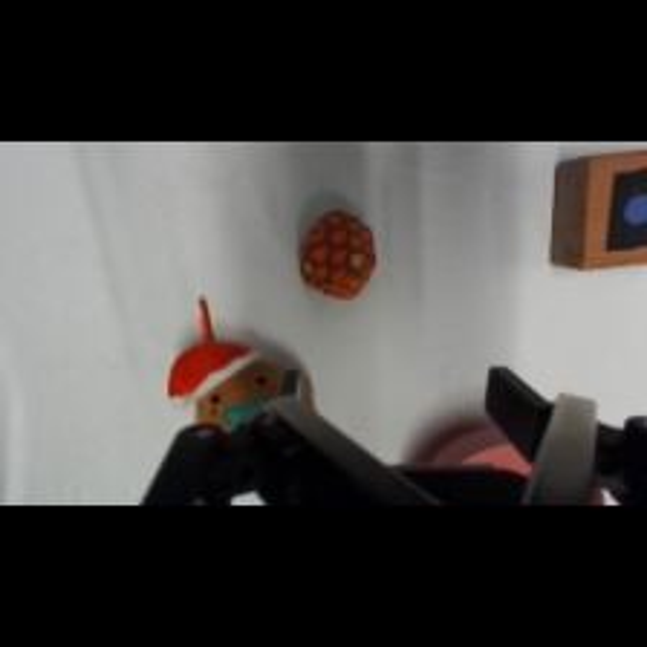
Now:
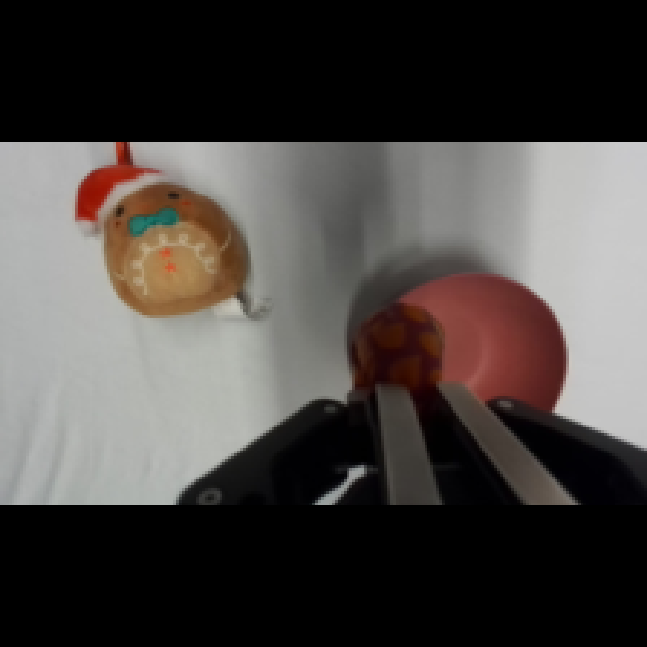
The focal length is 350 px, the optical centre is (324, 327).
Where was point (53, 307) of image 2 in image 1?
[131, 447]
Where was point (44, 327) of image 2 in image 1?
[121, 464]
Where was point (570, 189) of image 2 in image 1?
[600, 343]
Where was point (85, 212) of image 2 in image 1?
[178, 391]
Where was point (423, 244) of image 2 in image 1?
[469, 390]
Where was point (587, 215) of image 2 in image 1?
[615, 364]
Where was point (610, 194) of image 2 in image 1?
[635, 348]
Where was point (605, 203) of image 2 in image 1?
[630, 355]
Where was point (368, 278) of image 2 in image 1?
[419, 419]
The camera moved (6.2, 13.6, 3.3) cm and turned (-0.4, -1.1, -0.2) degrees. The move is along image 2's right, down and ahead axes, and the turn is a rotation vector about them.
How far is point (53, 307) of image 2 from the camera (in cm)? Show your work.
Same point in image 1: (131, 447)
Lens distortion: small
Corrected for the turn = (131, 447) rotated by (0.4, 1.1, 0.2) degrees = (140, 442)
Shift in y = 442 - 307 = 135 px
Pixels from centre = 442 - 327 = 115 px
Depth = (focal length × move down - pixels from centre × move ahead) / shift = (350 × 13.6 - 115 × 3.3) / 135 = (4760 - 379.5) / 135 = 4380.5 / 135 = 32.4 cm
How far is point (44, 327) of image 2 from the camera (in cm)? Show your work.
Same point in image 1: (121, 464)
Lens distortion: small
Corrected for the turn = (121, 464) rotated by (0.4, 1.1, 0.2) degrees = (130, 459)
Shift in y = 459 - 327 = 132 px
Pixels from centre = 459 - 327 = 132 px
Depth = (focal length × move down - pixels from centre × move ahead) / shift = (350 × 13.6 - 132 × 3.3) / 132 = (4760 - 435.6) / 132 = 4324.4 / 132 = 32.8 cm
